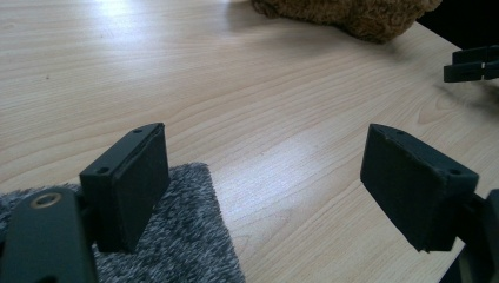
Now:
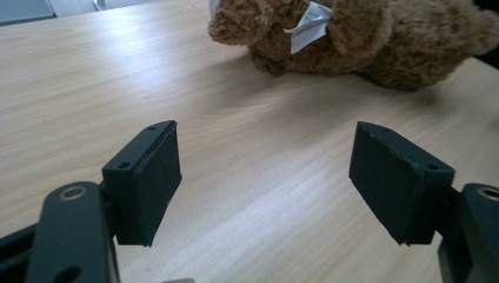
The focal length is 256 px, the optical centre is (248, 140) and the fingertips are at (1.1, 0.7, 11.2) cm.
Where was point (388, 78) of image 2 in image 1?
[360, 27]
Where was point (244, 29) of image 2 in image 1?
out of view
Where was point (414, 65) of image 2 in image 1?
[379, 13]
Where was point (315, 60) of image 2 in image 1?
[303, 5]
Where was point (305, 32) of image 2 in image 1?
out of view
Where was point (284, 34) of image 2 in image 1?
out of view
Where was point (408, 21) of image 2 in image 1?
out of view
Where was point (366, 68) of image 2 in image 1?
[343, 19]
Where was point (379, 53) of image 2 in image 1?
[354, 4]
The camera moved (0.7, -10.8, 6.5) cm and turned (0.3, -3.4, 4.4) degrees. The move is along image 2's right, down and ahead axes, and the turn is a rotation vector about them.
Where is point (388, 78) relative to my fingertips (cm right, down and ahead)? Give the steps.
Same point in image 1: (360, 27)
Lens distortion: small
Without the rotation = (360, 27) rotated by (-0.3, 3.4, -4.4) degrees = (369, 16)
Shift in y = 16 - 78 = -62 px
Pixels from centre = 16 - 140 = -124 px
Depth = (focal length × move down - pixels from centre × move ahead) / shift = (256 × (-10.8) - (-124) × 6.5) / (-62) = (-2764.8 - (-806)) / (-62) = -1958.8 / (-62) = 31.6 cm
Right of the camera ≈ 17.6 cm
Down from the camera ≈ -7.8 cm
Offset = (right, down, depth) - fingertips = (17.6, -7.8, 31.6) - (1.1, 0.7, 11.2) = (16.5, -8.5, 20.4) cm
Would the fingertips close on that exact spot? no
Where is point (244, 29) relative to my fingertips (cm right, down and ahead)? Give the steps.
Same point in image 1: out of view, so can't triangulate
Estimated depth ≈ 23.6 cm
Right of the camera = (x - centre x) × depth / focal length = (244 - 248) × 23.6 / 256 = -0.4 cm
Down from the camera = (y - centre y) × depth / focal length = (29 - 140) × 23.6 / 256 = -10.2 cm
Offset = (right, down, depth) - fingertips = (-0.4, -10.2, 23.6) - (1.1, 0.7, 11.2) = (-1.5, -10.9, 12.4) cm
Would the fingertips close on that exact spot? no
